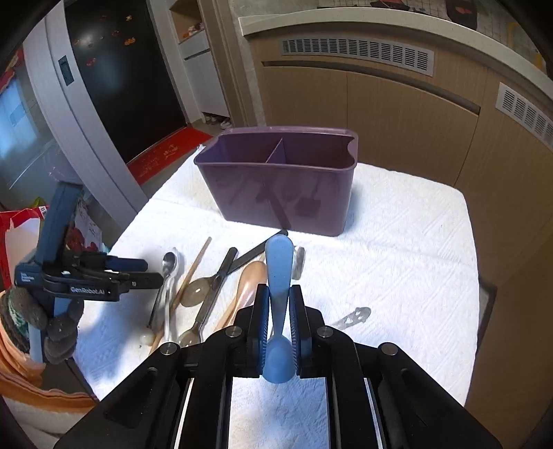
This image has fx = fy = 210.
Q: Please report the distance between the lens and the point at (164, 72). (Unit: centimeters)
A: About 146.6 centimetres
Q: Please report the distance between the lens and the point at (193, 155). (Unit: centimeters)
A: About 47.2 centimetres
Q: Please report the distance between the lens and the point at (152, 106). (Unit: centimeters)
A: About 164.6 centimetres
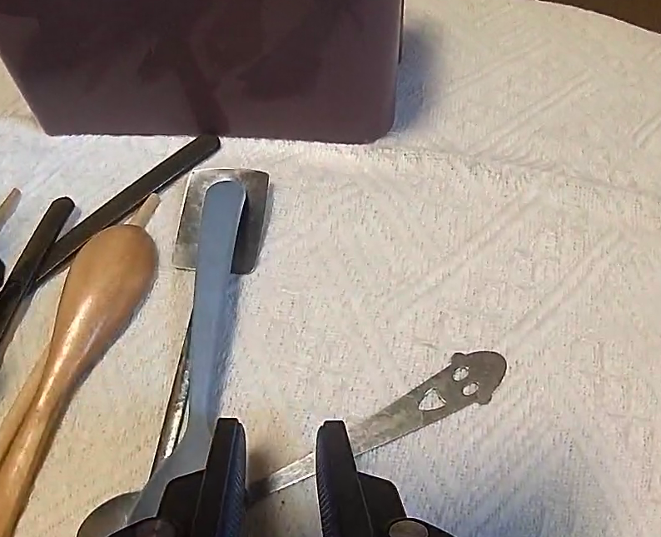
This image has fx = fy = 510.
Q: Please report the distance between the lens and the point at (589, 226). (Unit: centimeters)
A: About 18.0 centimetres
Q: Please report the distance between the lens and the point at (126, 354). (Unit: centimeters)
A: About 16.1 centimetres
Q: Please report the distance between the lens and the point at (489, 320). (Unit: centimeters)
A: About 16.2 centimetres
